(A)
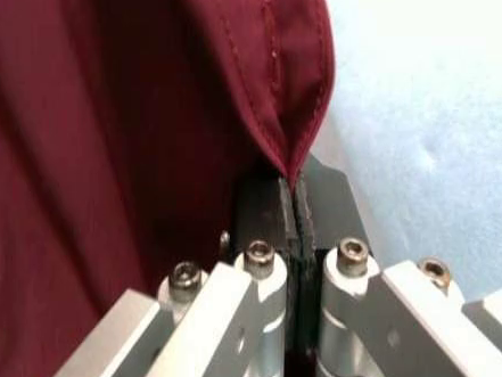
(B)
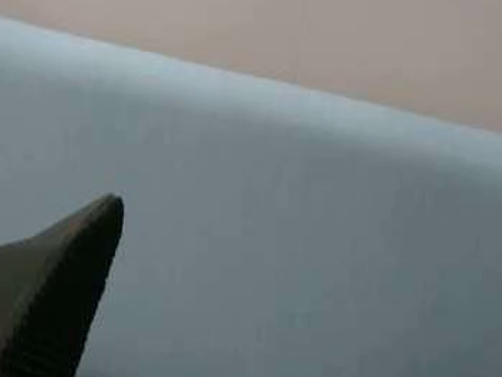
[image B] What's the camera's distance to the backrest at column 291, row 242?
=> ~0.361 m.
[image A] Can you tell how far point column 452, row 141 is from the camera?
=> ~0.333 m.
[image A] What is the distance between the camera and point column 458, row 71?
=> ~0.327 m.
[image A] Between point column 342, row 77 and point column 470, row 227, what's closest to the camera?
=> Point column 470, row 227.
